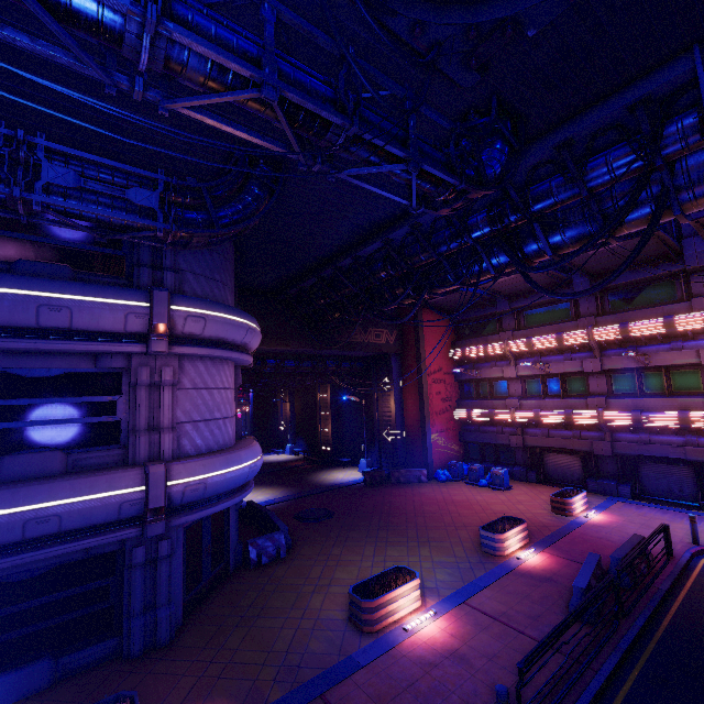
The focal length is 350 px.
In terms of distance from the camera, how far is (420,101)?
201 inches

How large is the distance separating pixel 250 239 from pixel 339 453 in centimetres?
2413

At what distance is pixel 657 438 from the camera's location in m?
18.3

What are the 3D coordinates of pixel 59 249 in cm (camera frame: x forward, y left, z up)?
(939, 779, 274)

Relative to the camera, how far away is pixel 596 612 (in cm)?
938

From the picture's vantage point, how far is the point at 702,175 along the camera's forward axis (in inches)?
324

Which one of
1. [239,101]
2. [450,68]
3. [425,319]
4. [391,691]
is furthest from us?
[425,319]

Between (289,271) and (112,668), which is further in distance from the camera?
(289,271)

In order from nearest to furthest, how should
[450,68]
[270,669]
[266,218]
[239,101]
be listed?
[239,101]
[450,68]
[270,669]
[266,218]

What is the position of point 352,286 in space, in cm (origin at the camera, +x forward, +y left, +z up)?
(1706, -3, 317)

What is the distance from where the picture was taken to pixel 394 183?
10.8 meters

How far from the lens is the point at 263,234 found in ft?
45.5

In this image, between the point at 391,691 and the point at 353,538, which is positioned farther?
the point at 353,538

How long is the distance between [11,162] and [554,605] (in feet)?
55.8

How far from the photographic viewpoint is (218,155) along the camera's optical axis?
9.24 metres

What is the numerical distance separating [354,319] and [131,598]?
14839 millimetres

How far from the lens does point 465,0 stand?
504 cm

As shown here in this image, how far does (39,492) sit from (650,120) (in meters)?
16.3

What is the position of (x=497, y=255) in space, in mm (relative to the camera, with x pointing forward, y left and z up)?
(12359, -5118, 3380)

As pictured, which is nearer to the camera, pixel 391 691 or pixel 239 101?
pixel 239 101

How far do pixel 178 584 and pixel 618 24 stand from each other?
1628cm

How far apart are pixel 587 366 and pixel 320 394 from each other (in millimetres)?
22772

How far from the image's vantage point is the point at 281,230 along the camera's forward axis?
13.6 metres
